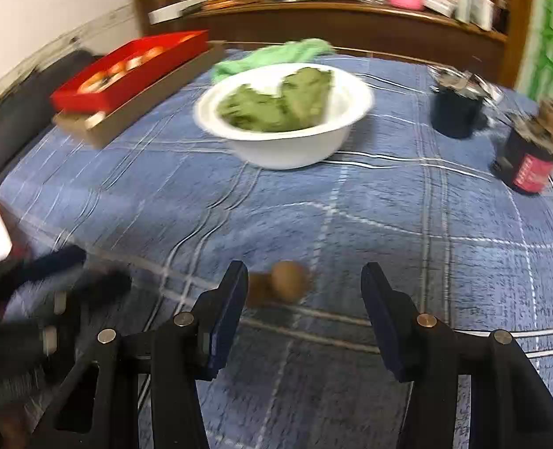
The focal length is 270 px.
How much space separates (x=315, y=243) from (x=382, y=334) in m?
0.10

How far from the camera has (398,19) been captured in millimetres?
404

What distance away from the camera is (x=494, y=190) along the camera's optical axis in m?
0.18

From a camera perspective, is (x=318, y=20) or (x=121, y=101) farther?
(x=318, y=20)

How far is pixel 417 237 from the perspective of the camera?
0.17 metres

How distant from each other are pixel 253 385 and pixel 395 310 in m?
0.09

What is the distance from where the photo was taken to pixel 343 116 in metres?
0.18

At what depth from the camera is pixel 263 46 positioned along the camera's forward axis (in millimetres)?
623

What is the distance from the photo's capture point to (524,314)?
11.2 centimetres

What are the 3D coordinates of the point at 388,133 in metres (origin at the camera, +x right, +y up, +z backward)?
(0.110, 0.090, -0.241)

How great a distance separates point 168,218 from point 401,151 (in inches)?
8.26

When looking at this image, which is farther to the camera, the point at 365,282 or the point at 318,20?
the point at 318,20

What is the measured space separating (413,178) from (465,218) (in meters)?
0.06

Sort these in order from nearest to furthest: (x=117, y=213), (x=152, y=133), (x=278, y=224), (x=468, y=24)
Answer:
(x=278, y=224) < (x=117, y=213) < (x=152, y=133) < (x=468, y=24)

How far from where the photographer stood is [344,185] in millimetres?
203

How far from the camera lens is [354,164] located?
0.715ft

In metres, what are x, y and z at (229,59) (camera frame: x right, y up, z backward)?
(-0.094, 0.304, -0.432)

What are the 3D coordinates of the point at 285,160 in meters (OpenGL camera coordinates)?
(0.007, 0.049, -0.205)

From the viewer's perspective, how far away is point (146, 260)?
18.0 cm

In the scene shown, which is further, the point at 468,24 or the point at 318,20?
the point at 318,20

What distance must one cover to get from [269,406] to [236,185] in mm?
164

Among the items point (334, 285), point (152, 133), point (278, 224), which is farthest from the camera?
point (152, 133)

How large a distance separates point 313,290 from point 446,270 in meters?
0.09
